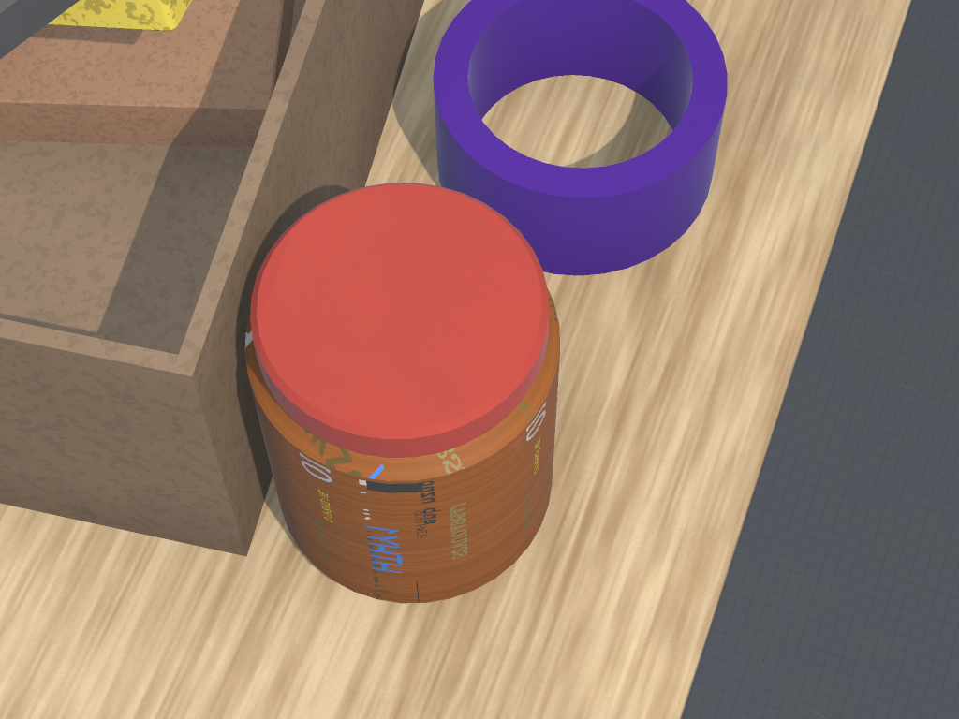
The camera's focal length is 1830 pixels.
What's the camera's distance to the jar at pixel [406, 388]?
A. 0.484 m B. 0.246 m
A. 0.484 m
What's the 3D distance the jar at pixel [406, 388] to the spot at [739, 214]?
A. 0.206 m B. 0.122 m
A. 0.206 m
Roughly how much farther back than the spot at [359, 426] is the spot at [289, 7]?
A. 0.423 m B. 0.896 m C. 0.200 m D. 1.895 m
C. 0.200 m
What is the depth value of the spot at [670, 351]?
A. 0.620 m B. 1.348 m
A. 0.620 m
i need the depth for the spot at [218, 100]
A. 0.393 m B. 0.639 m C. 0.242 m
B. 0.639 m
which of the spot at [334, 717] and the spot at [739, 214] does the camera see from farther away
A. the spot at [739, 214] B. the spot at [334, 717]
A. the spot at [739, 214]
